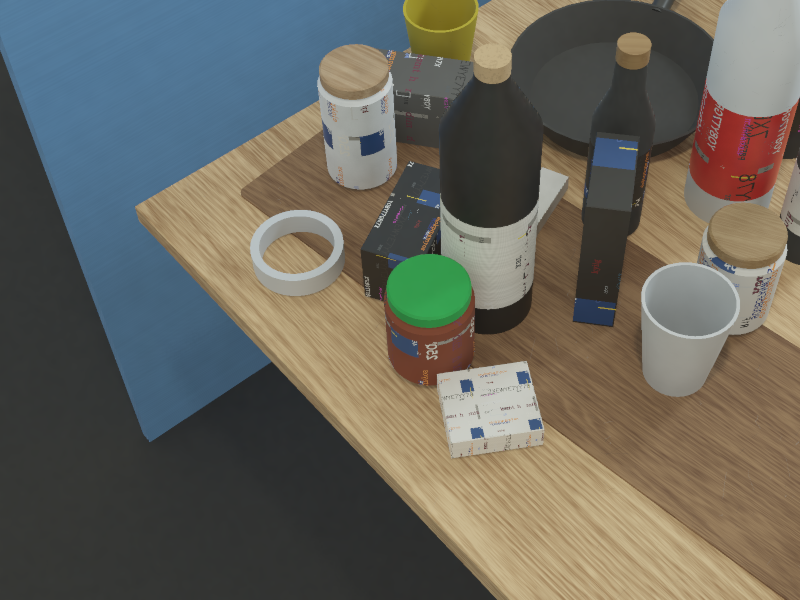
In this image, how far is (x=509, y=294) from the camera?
1.177 meters

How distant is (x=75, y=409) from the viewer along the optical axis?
6.815 feet

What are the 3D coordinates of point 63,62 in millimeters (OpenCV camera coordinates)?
(-386, -273, 1454)

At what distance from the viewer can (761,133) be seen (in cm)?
119.0

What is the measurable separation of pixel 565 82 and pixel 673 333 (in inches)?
17.68

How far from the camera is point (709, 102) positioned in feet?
3.937

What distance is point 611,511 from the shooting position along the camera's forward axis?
110.1 cm

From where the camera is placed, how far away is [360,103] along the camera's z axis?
48.96 inches

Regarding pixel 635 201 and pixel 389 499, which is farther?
pixel 389 499

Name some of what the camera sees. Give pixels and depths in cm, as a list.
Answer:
- jar (358, 116): 125.4 cm

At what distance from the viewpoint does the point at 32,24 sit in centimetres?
139.4

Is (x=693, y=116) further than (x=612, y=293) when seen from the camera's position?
Yes

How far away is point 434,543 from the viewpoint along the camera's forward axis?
74.88 inches

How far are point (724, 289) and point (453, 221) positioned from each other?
0.810 feet

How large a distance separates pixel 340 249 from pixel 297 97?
0.551m

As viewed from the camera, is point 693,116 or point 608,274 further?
point 693,116

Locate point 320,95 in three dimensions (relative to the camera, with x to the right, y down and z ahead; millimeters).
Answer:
(-79, -204, 1261)

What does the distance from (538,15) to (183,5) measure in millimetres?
425
